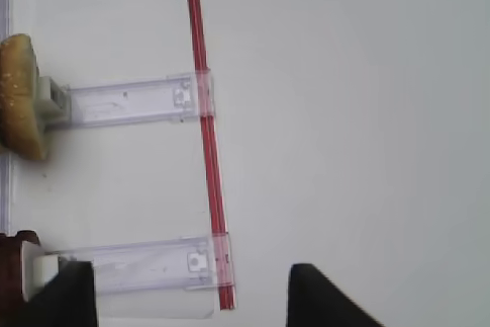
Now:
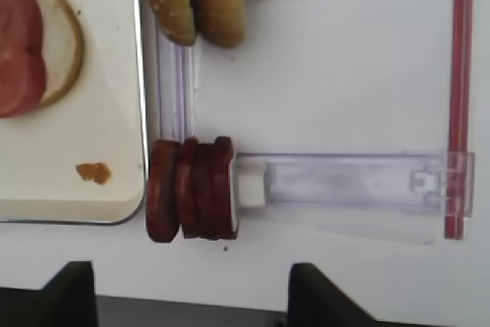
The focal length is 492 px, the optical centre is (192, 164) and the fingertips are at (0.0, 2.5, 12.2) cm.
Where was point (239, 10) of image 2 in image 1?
[30, 119]
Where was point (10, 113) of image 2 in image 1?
out of view
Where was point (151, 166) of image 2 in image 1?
out of view
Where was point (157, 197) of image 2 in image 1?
out of view
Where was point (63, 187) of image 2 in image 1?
out of view
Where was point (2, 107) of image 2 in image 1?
out of view
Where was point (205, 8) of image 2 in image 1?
[4, 119]
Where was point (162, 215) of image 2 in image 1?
out of view
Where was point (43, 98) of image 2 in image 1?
out of view
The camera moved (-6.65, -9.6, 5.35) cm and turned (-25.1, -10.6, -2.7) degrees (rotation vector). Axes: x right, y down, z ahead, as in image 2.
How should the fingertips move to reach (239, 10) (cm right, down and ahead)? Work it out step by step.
Same point in image 1: (30, 119)
Lens distortion: small
With the camera's turn undone = (30, 119) rotated by (25.1, 10.6, 2.7) degrees = (119, -123)
Disparity in y = -123 − 10 = -133 px
Pixels from centre = -123 − 164 = -287 px
Depth = (focal length × move down − pixels from centre × move ahead) / disparity = (492 × (-9.6) − (-287) × 5.35) / (-133) = (-4723.2 − (-1535.45)) / (-133) = -3187.75 / (-133) = 24.0 cm
Right of the camera = (x − centre x) × depth / focal length = (239 − 192) × 24.0 / 492 = 2.3 cm
Down from the camera = (y − centre y) × depth / focal length = (10 − 164) × 24.0 / 492 = -7.5 cm
Offset = (right, down, depth) − fingertips = (2.3, -7.5, 24.0) − (0.0, 2.5, 12.2) = (2.3, -10.0, 11.8) cm
Would closing now pinch that exact spot? no
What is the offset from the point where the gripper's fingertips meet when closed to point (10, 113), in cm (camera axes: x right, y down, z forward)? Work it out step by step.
Same point in image 1: out of view, so can't triangulate
Depth by eye ≈ 32.8 cm
Right of the camera = (x − centre x) × depth / focal length = (10 − 192) × 32.8 / 492 = -12.1 cm
Down from the camera = (y − centre y) × depth / focal length = (113 − 164) × 32.8 / 492 = -3.4 cm
Offset = (right, down, depth) − fingertips = (-12.1, -3.4, 32.8) − (0.0, 2.5, 12.2) = (-12.1, -5.9, 20.6) cm
Would closing now pinch that exact spot? no
